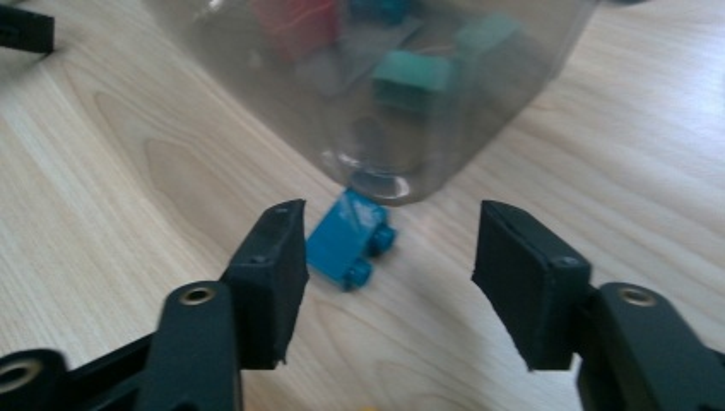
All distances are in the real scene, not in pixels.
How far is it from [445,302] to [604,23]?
0.166 m

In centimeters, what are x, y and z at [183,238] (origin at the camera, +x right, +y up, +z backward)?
(-7.5, -1.4, -15.8)

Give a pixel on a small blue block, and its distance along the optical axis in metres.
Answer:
[349,244], 0.130 metres

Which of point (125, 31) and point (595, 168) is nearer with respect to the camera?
point (595, 168)

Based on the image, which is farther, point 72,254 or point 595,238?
point 72,254

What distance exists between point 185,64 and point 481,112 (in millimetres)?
170

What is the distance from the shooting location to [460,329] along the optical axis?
12.6cm

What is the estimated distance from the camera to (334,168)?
0.164 metres

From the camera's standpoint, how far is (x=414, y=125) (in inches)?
6.62

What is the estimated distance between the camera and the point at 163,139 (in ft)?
0.617

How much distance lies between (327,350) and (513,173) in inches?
3.93

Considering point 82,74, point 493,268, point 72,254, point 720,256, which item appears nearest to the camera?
point 493,268

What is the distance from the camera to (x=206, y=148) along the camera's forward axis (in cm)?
18.1

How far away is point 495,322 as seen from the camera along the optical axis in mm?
125

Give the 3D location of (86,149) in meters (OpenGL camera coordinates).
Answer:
(-0.143, 0.029, -0.192)

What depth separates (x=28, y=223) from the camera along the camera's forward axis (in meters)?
0.174

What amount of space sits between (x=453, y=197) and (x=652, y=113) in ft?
0.307

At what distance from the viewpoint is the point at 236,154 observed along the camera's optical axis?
0.176 m
